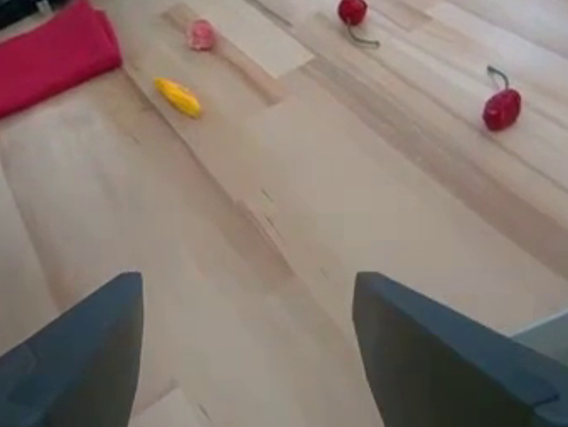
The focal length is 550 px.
Prompt: What's the range from the camera to the spot at (322,16)? Tell me briefly.
Response: Maybe 49.8 cm.

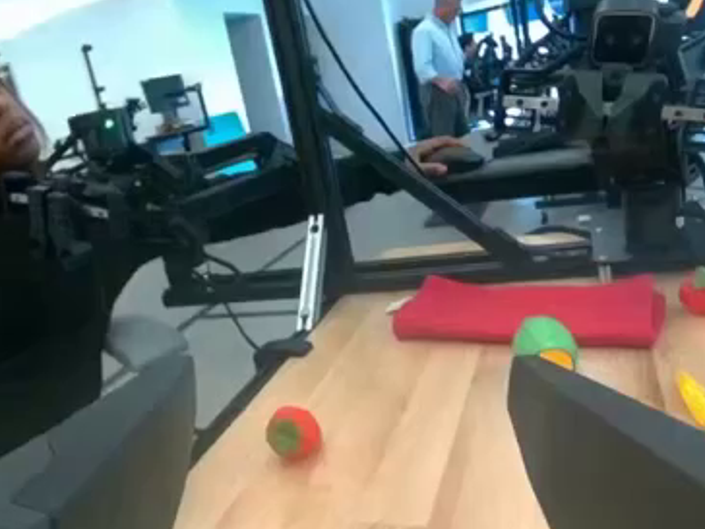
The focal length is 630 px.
Prompt: What's the range from the camera to the spot at (241,57)? Tell me briefly.
Response: Maybe 445.3 cm.

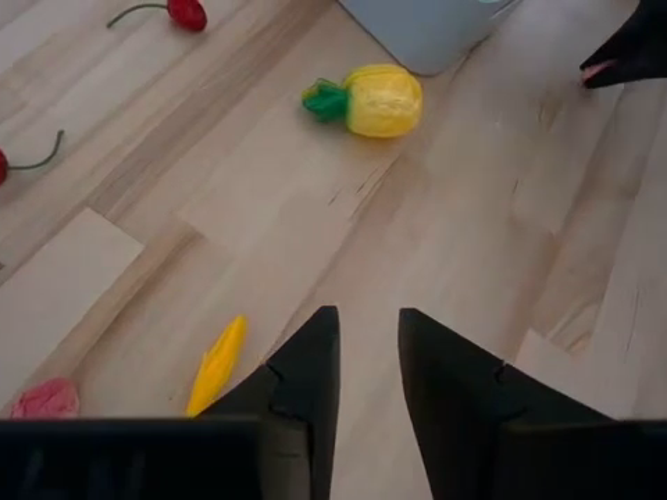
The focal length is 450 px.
Prompt: What's the range from the camera to the spot at (428,195)? Tell me briefly.
Response: Maybe 32.8 cm.

